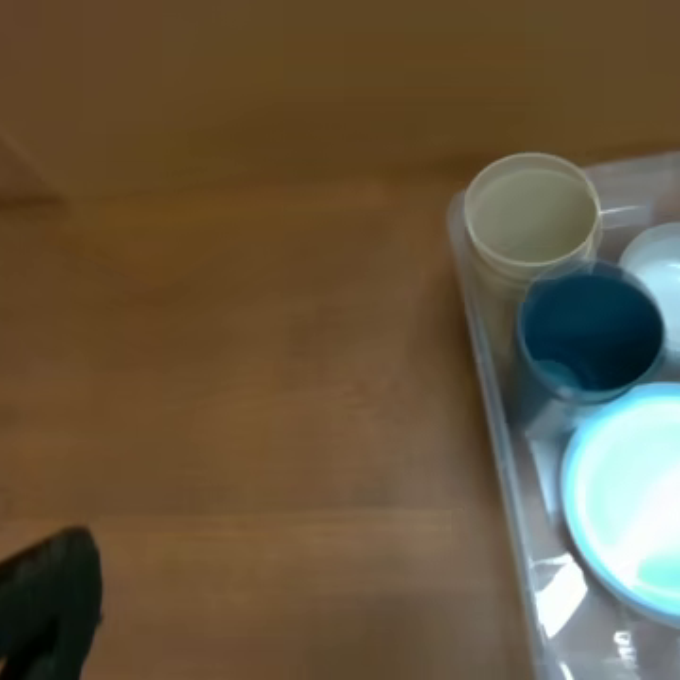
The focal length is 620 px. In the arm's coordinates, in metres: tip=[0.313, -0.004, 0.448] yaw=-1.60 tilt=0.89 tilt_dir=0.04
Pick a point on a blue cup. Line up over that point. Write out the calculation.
Blue cup: at (590, 327)
Going straight down, the gripper lands at: (448, 610)
Offset right in the picture ~ 0.111 m
Offset up in the picture ~ 0.192 m
Picture right, in the arm's axes = (cos(yaw), sin(yaw)) = (cos(-1.60), sin(-1.60)) = (-0.029, -1.000)
Picture up, in the arm's axes = (-sin(yaw), cos(yaw)) = (1.000, -0.029)
Move = offset right * picture right + offset up * picture up = 0.111 * (-0.029, -1.000) + 0.192 * (1.000, -0.029) = (0.189, -0.117) m
Target = tip + move = (0.313, -0.004) + (0.189, -0.117) = (0.502, -0.121) m
Distance to move = sqrt(0.189**2 + (-0.117)**2) = 0.222 m
Lined up already (within 0.02 m)? 0.222 >= 0.02, so no
